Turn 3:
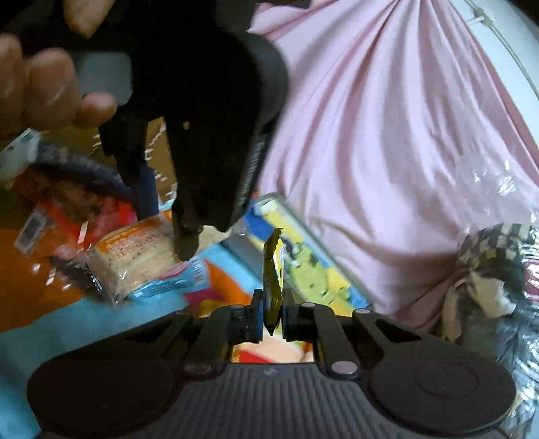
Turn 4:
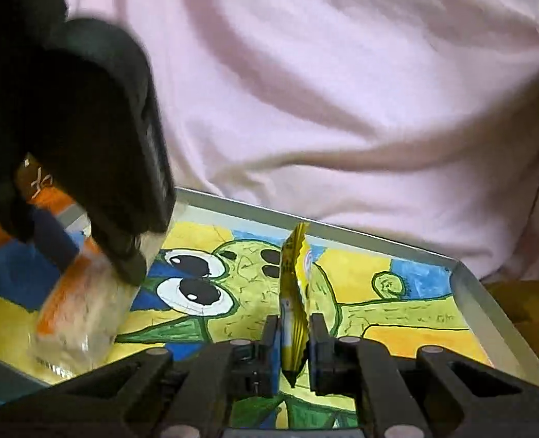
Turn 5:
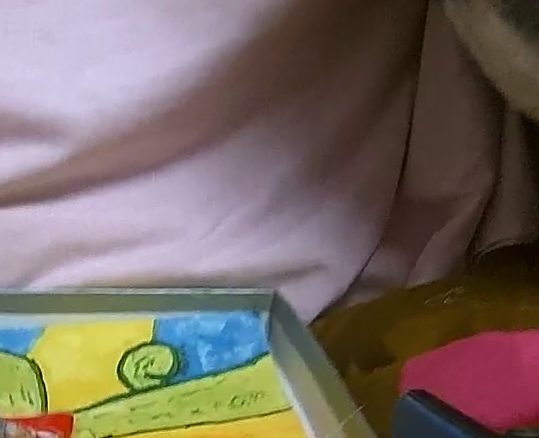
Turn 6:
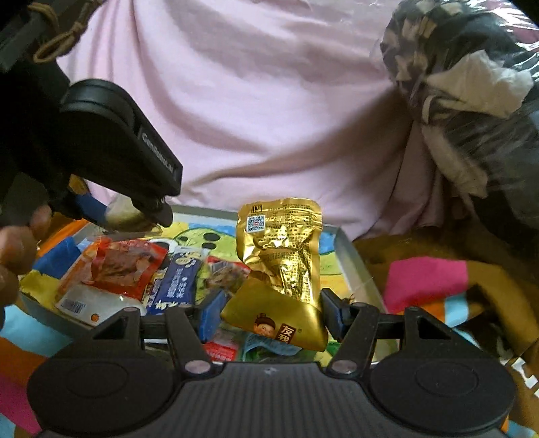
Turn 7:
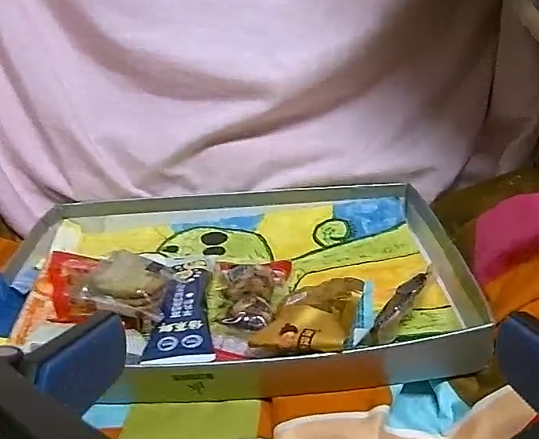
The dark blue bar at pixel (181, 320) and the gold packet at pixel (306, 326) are 8.4 cm apart.
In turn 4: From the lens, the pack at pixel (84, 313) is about 17.1 cm away.
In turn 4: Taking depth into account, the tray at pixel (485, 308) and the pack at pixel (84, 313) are 30.5 cm apart.
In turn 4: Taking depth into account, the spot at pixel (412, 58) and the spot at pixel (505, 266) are 24.4 cm apart.
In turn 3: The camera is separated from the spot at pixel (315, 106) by 51.4 cm.
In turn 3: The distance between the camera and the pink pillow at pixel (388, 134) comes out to 52.0 cm.
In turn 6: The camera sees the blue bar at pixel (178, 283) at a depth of 20.7 cm.
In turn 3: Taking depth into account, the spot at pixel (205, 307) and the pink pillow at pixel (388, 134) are 54.2 cm apart.
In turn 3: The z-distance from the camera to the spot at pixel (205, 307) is 25.2 cm.
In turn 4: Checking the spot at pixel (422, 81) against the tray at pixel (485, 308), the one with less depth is the tray at pixel (485, 308).
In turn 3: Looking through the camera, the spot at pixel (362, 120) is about 51.4 cm away.
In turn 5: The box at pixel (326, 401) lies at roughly 27.9 cm from the camera.
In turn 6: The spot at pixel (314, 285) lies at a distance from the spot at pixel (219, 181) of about 27.0 cm.
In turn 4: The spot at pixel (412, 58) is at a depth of 35.9 cm.
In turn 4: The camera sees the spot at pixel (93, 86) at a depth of 9.1 cm.
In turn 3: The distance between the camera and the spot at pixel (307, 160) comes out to 52.6 cm.
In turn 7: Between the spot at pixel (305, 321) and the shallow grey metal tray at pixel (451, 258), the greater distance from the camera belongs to the shallow grey metal tray at pixel (451, 258).
